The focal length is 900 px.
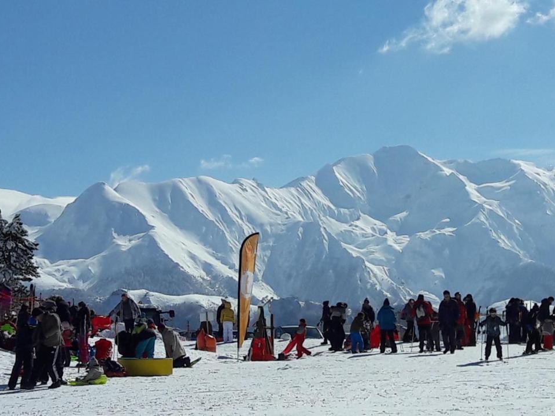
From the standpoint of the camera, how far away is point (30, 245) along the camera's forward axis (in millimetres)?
50849

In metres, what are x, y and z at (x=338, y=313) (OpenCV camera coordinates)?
(1.68, 2.90, 24.81)

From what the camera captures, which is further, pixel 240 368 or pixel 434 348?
pixel 434 348

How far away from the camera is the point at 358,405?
34.6 feet

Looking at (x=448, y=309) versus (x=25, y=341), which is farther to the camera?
(x=448, y=309)

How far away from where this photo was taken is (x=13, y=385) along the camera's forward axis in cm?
1401

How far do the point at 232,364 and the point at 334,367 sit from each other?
3.68 m

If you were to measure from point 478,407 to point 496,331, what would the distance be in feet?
26.7

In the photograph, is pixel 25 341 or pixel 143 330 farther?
pixel 143 330

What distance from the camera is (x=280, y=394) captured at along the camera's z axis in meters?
12.1

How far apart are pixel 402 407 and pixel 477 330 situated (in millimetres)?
17133

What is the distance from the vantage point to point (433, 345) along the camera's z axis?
21.7 m

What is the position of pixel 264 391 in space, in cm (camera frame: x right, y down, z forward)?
(-18, 256, 1262)

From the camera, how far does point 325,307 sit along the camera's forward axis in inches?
1102

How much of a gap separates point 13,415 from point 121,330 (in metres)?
11.1

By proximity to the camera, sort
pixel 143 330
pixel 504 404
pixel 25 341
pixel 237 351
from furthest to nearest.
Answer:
pixel 237 351
pixel 143 330
pixel 25 341
pixel 504 404

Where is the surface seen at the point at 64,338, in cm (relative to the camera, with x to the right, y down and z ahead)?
(-419, 258, 1790)

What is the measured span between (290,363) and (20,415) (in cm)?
977

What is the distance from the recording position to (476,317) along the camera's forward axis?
2398 cm

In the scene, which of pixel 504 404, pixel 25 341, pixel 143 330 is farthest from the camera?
pixel 143 330

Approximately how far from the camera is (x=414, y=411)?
9707mm

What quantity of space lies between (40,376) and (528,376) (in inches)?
300

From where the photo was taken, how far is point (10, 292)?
1003 inches
